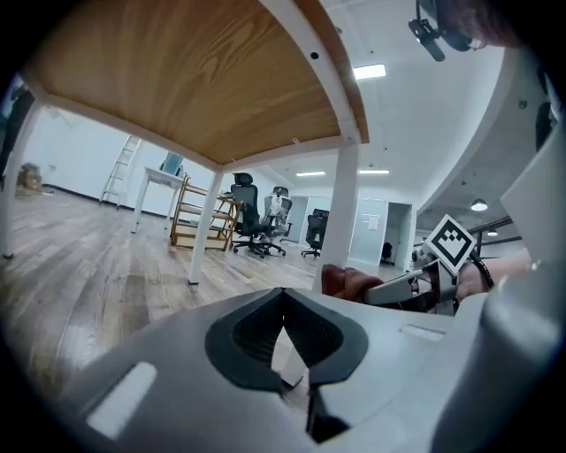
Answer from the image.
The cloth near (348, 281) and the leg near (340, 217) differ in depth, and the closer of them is the cloth.
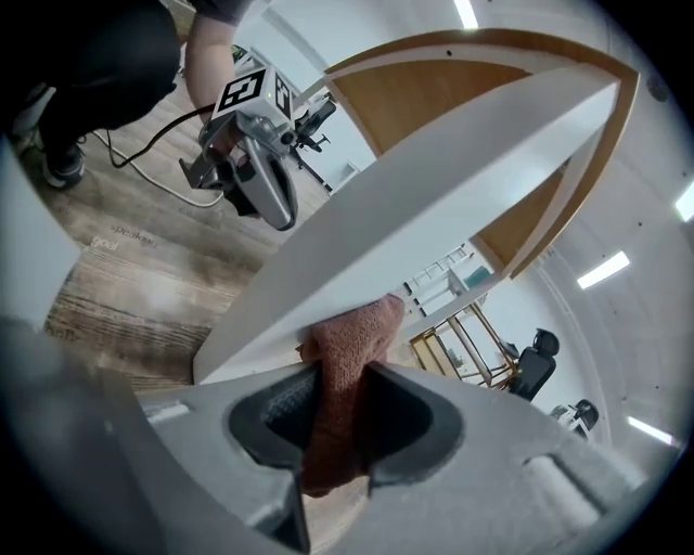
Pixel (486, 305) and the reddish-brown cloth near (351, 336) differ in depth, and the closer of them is the reddish-brown cloth near (351, 336).
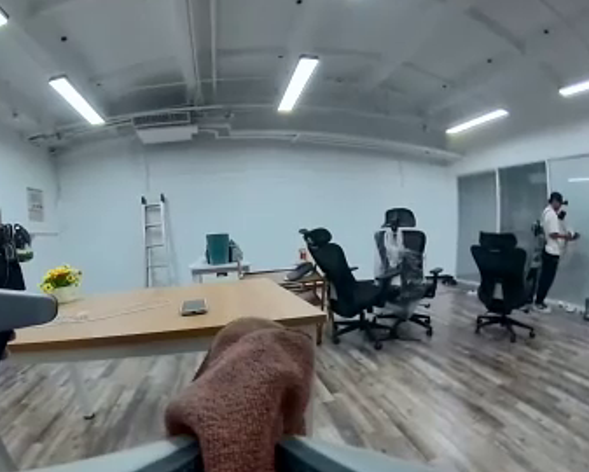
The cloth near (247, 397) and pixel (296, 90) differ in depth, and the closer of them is the cloth near (247, 397).
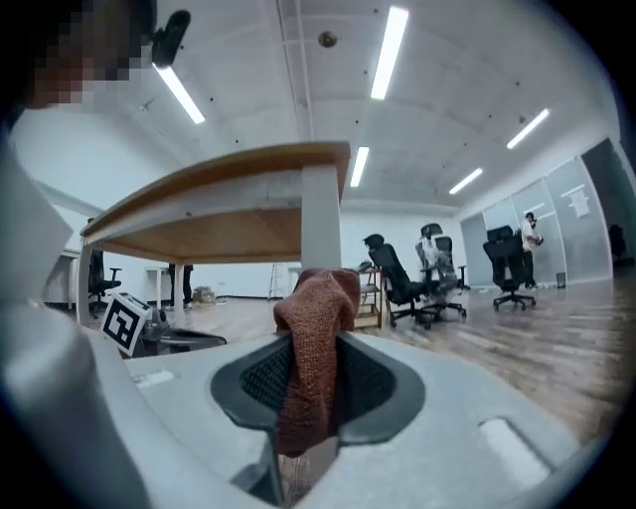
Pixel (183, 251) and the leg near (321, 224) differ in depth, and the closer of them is the leg near (321, 224).
